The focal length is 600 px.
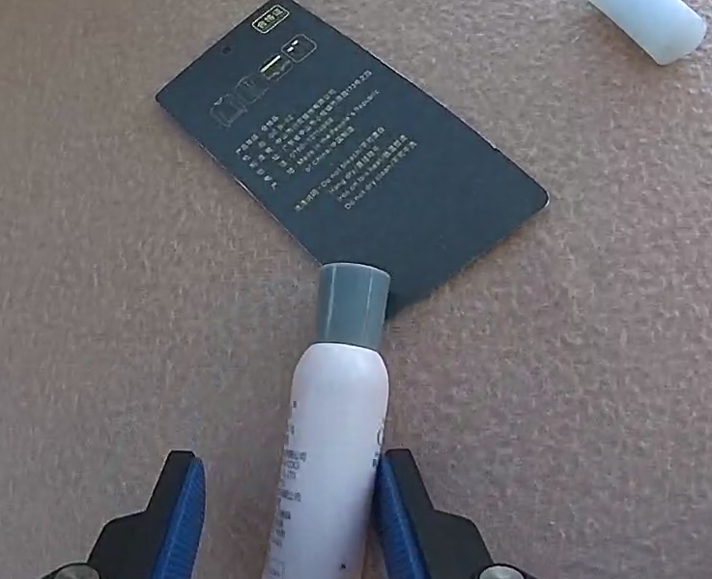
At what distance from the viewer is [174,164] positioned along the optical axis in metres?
0.152

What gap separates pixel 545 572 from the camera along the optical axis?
114 millimetres

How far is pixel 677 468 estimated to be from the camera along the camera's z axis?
114 mm

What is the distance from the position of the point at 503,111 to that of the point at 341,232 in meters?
0.051

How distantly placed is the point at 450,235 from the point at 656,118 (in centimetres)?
6.4

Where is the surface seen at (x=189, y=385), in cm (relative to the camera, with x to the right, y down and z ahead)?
(-3.9, 2.3, 13.7)

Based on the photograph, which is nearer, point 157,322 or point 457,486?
point 457,486

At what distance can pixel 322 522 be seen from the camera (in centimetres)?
10.6

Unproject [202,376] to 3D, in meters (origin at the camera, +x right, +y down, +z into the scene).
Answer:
(-0.036, 0.021, 0.137)

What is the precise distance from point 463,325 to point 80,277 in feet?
0.329

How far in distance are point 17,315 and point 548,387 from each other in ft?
0.463

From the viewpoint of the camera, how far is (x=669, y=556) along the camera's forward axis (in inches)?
4.32

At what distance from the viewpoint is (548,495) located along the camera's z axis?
0.387 feet

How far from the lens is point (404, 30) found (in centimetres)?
15.1

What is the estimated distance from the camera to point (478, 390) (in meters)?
0.126

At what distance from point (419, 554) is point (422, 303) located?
2.44 inches

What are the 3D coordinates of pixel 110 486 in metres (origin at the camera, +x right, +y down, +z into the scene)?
(-0.060, 0.049, 0.133)

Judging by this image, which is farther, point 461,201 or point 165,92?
point 165,92

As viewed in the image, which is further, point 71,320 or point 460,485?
point 71,320

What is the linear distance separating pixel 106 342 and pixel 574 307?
11.4cm

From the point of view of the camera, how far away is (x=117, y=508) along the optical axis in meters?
0.132
